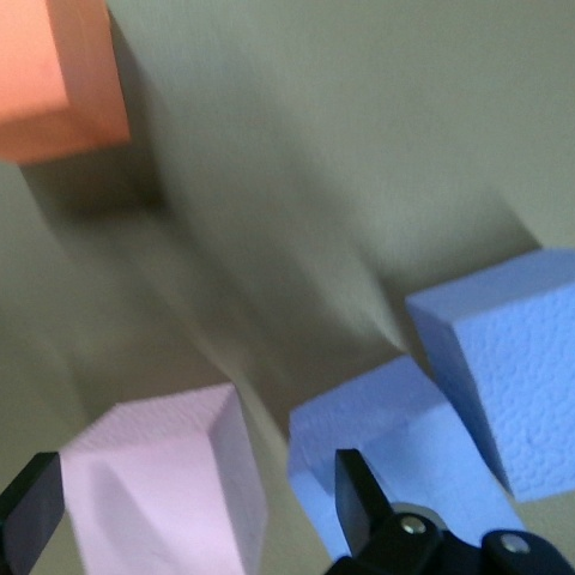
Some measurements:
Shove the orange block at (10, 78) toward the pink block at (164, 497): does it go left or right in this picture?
Right.

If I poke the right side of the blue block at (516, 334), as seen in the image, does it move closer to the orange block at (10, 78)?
Yes.

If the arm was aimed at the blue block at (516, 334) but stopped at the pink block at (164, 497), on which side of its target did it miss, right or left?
Left.

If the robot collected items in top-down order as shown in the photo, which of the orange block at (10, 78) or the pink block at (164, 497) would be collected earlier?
The orange block.

